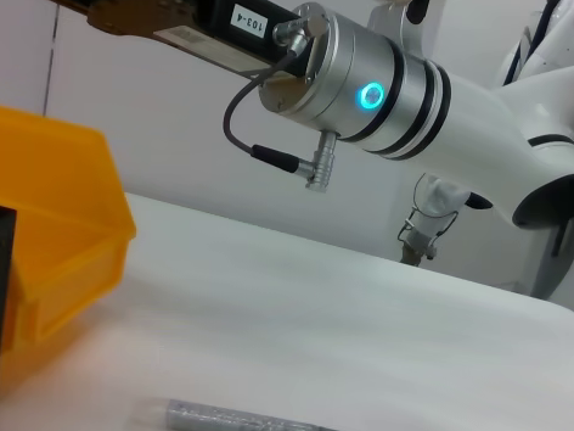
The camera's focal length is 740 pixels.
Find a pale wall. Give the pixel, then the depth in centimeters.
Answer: <243, 186>, 82 cm
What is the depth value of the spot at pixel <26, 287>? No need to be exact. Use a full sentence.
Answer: The z-distance from the camera to the spot at pixel <26, 287> is 36 cm.
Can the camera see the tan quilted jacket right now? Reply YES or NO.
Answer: NO
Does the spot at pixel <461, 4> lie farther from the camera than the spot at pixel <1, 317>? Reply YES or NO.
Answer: YES
